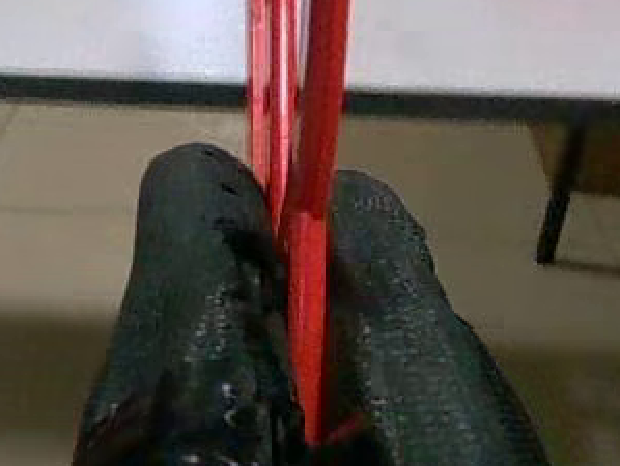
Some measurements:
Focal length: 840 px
From where this photo was taken, how far away is the surface at x=142, y=290 (cm)?

Approx. 6.8 cm

Am I right that the surface at x=202, y=326 is closer to the camera than the surface at x=407, y=94, or not? Reply YES or NO.

YES

Figure out whether the surface at x=144, y=90 or the surface at x=305, y=295 is nearer the camera.

The surface at x=305, y=295

Depth reading at the surface at x=227, y=243 (cm)?

Approx. 7.0 cm

